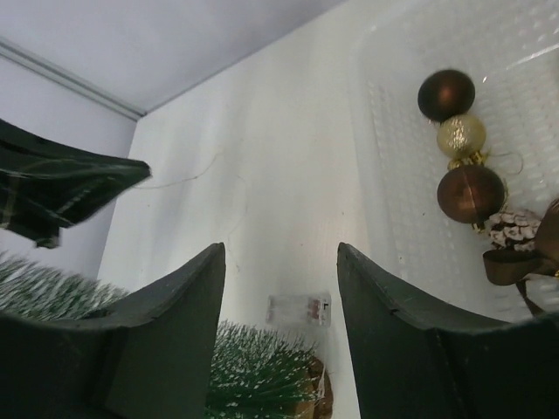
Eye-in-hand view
In a 180-degree rotated copy of this photo, is the gripper to the left of the brown bauble located at 470,192?
No
If you were moving the brown bauble located at 470,192 instead, would you move it left or right, as the camera sees it, to put it dead centre?
Left
Suppose the gold glitter ball located at 460,137 gets nudged to the right in the picture; would it end up more centred?
No
Viewed in portrait after a clockwise quarter-turn, does the gold glitter ball located at 460,137 lie toward the bottom or top?
Bottom
